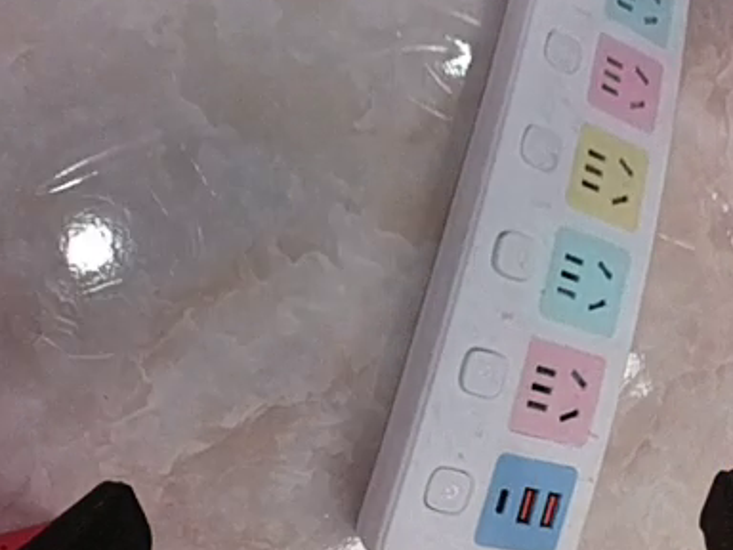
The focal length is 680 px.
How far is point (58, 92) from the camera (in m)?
0.219
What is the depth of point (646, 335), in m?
0.280
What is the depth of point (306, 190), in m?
0.243
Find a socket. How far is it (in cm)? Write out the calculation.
Pixel: (562, 377)
Endpoints: (546, 440), (569, 349)
Span in the image = sqrt((569 - 546)^2 + (440 - 349)^2) = 94 px
Actual span: about 3.3 cm
Depth = focal length * actual span / span in the image = 680 * 3.3 / 94 = 23.9 cm
